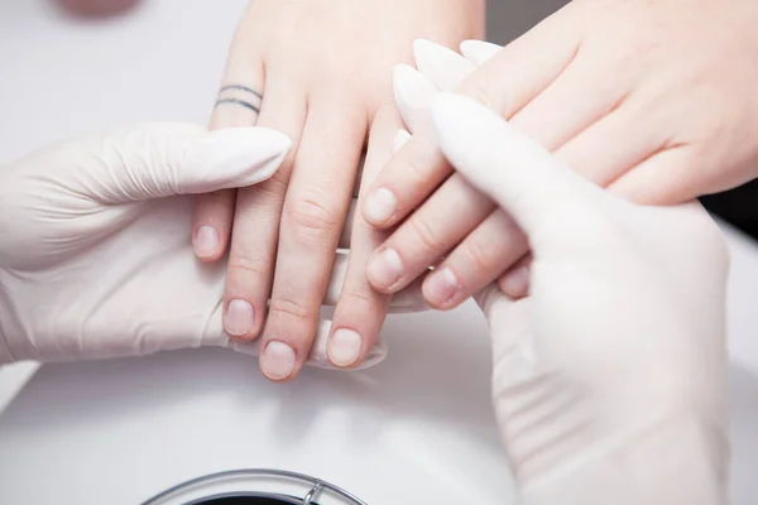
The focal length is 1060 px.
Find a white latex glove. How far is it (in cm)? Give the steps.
Pixel: (599, 330)
Opposite edges: (466, 99), (667, 504)
Size in the image = sqrt((667 - 466)^2 + (504 - 99)^2) = 452 px
True size ≈ 12.0 cm
Depth = focal length * true size / size in the image = 1060 * 12.0 / 452 = 28.1 cm
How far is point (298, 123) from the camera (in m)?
0.376
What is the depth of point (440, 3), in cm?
41.1
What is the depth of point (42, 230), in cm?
33.6
